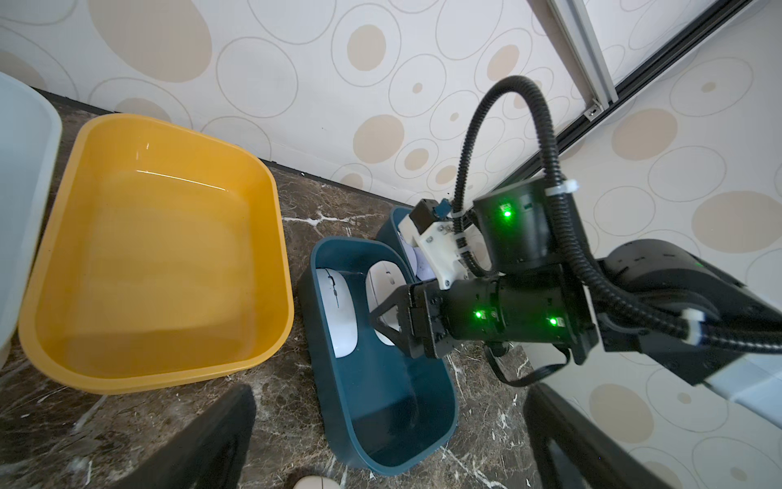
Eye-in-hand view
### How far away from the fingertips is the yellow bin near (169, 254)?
Distance is 11.4 in.

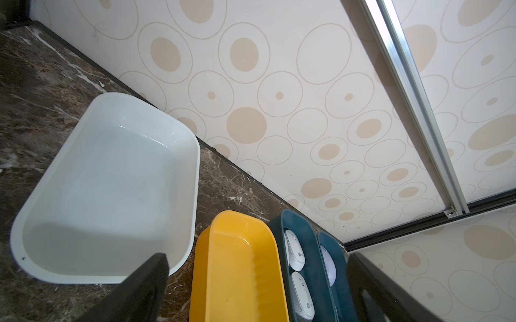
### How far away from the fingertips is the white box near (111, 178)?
Distance is 11.1 in.

